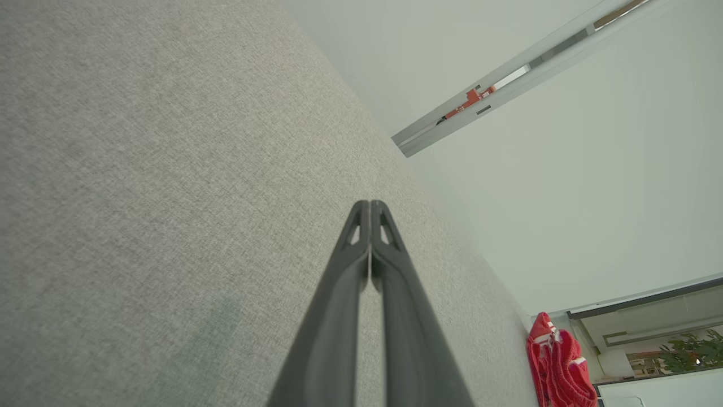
[request] Which has more distance from the camera: the spot at pixel (x=292, y=64) or the spot at pixel (x=162, y=297)?
[reply] The spot at pixel (x=292, y=64).
[request] Measured from the camera, is the spot at pixel (x=204, y=74) farther than the spot at pixel (x=178, y=181)? Answer yes or no.
[reply] Yes.
[request] I'm trying to figure out how much farther back the spot at pixel (x=519, y=210) is than the spot at pixel (x=175, y=115). Any idea (cm)?
[reply] About 66.0 centimeters.
[request] What's the as-the-crow-flies distance from the spot at pixel (x=322, y=202) to the spot at pixel (x=519, y=210) (cm)?
[reply] About 78.8 centimeters.
[request] Could you check if the spot at pixel (x=322, y=202) is closer to the camera than 10 centimeters? Answer yes or no.
[reply] No.
